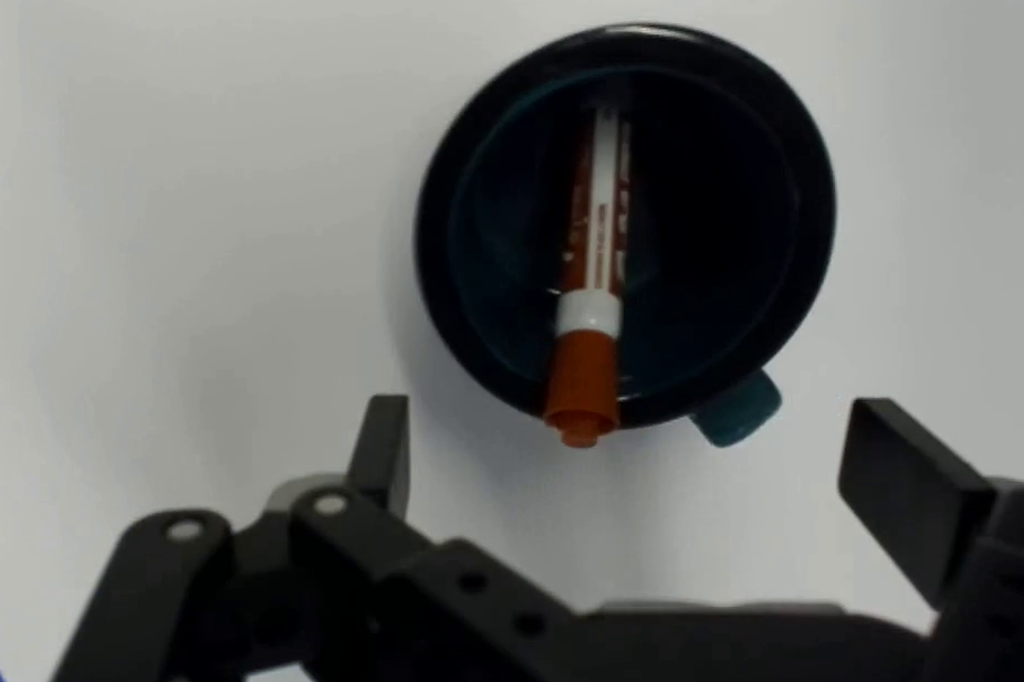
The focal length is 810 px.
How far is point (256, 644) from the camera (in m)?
0.114
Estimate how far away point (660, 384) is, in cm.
21.7
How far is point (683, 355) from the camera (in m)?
0.222
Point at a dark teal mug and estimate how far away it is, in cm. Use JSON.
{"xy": [732, 176], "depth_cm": 22.6}
